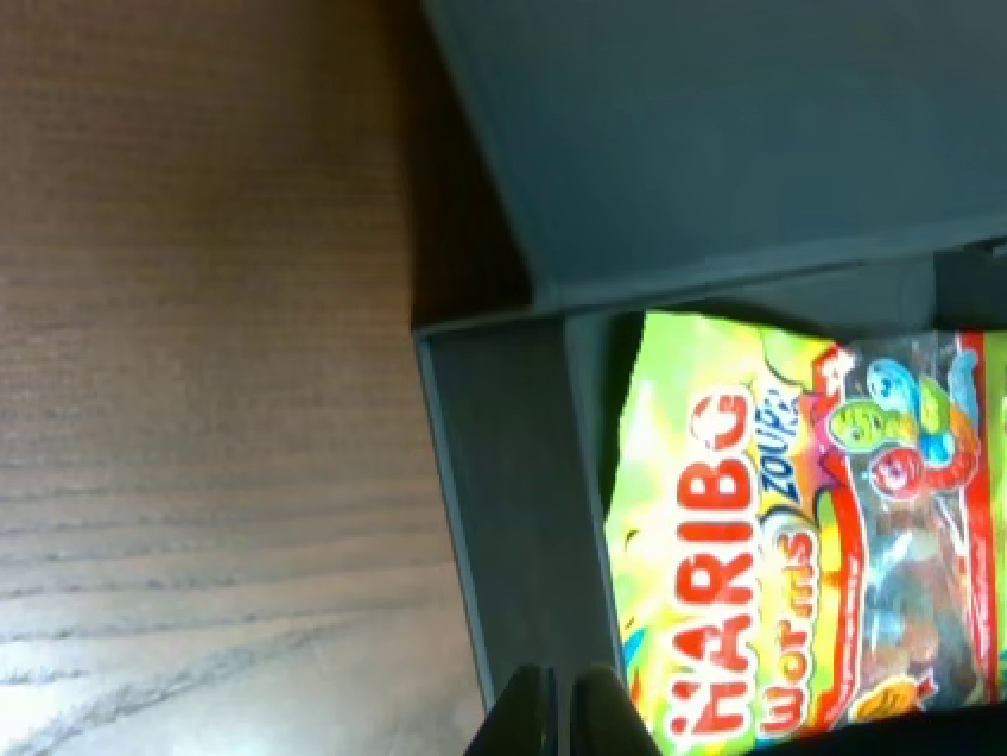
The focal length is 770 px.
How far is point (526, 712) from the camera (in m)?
0.078
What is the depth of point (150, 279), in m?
0.174
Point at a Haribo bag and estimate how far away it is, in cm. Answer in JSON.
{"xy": [834, 512], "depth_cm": 24.2}
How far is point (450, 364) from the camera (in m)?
0.191
